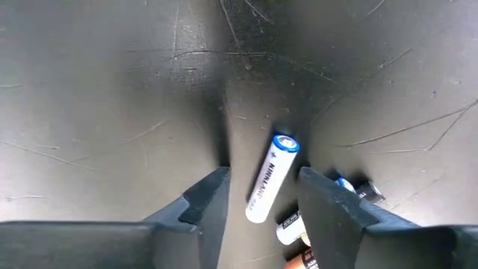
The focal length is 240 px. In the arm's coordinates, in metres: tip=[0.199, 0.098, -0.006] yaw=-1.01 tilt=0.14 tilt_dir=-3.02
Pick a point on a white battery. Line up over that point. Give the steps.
White battery: at (270, 179)
Spot straight below the gripper: (263, 178)
Offset right in the picture ≈ 0.003 m
Offset up in the picture ≈ 0.004 m
Picture right, in the arm's axes = (cos(yaw), sin(yaw)) = (cos(-1.01), sin(-1.01)) = (0.532, -0.847)
Picture up, in the arm's axes = (-sin(yaw), cos(yaw)) = (0.847, 0.532)
Move = offset right × picture right + offset up × picture up = 0.003 × (0.532, -0.847) + 0.004 × (0.847, 0.532) = (0.005, 0.000) m
Goal = tip + move = (0.199, 0.098) + (0.005, 0.000) = (0.204, 0.098) m
Length of the move = √(0.005² + 0.000²) = 0.005 m
Lined up before the move (within 0.02 m)? 0.005 < 0.02, so yes
